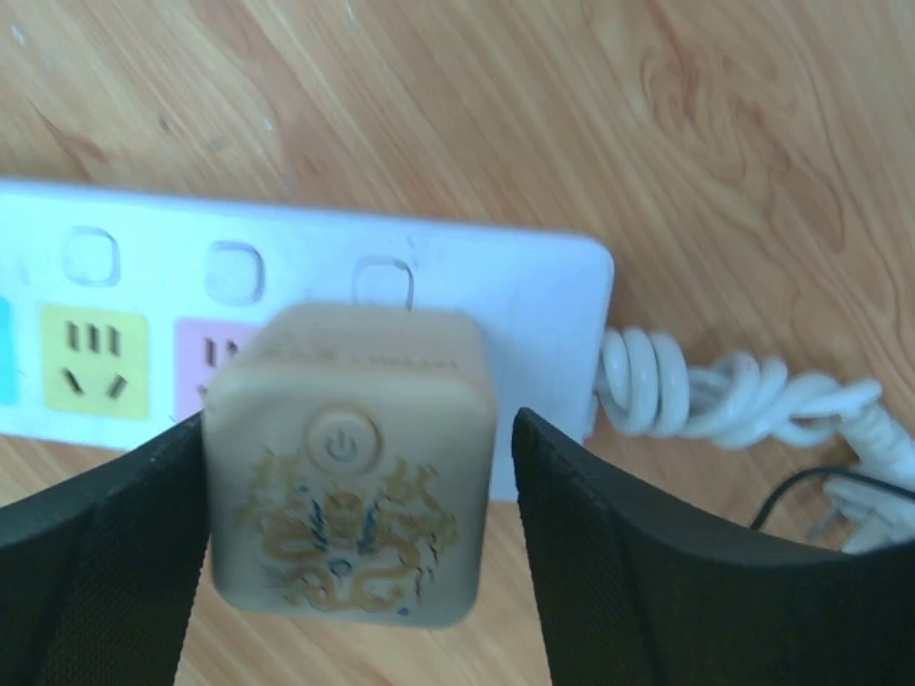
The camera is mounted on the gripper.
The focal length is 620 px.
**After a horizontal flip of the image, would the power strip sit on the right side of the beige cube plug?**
yes

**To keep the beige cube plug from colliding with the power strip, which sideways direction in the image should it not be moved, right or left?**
left

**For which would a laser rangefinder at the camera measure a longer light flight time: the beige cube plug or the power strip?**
the power strip

